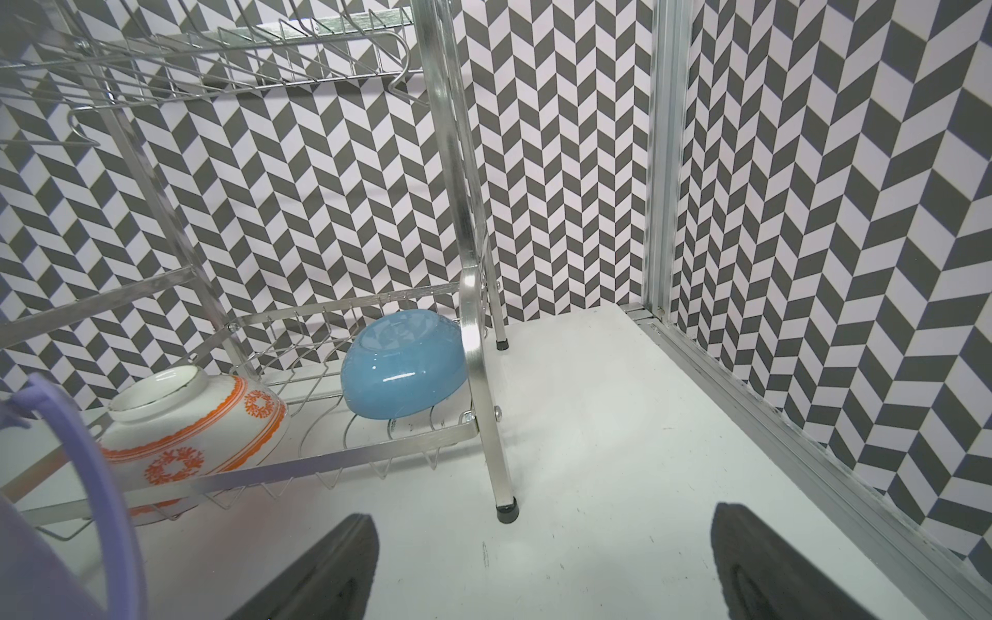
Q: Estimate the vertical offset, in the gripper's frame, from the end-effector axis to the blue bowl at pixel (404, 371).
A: Down by 6 cm
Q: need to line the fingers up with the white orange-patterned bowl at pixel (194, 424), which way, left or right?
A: Left
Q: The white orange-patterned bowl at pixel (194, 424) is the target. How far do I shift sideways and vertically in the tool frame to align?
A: Left by 21 cm and down by 6 cm
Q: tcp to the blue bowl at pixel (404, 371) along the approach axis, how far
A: 16 cm
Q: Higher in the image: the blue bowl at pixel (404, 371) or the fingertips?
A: The blue bowl at pixel (404, 371)
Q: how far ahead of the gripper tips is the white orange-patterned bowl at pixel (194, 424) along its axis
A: 11 cm
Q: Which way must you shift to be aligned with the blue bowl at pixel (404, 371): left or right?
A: Left
